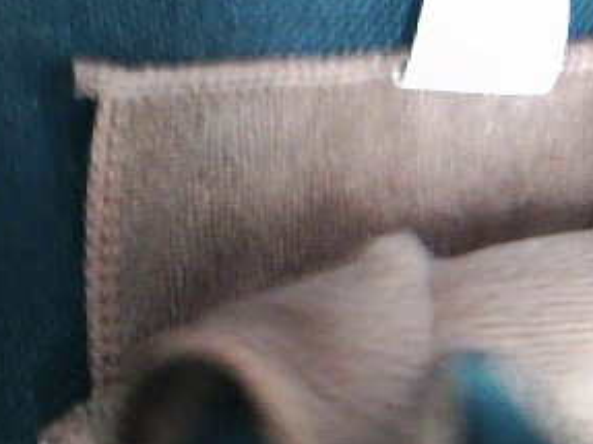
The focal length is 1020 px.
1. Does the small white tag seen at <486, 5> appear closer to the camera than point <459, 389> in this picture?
no
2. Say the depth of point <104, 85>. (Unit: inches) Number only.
6.4
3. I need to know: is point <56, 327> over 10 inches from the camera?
no
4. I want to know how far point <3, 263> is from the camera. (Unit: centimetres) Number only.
16.0
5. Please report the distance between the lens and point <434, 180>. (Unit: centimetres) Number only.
18.0
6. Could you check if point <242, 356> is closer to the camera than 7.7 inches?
yes
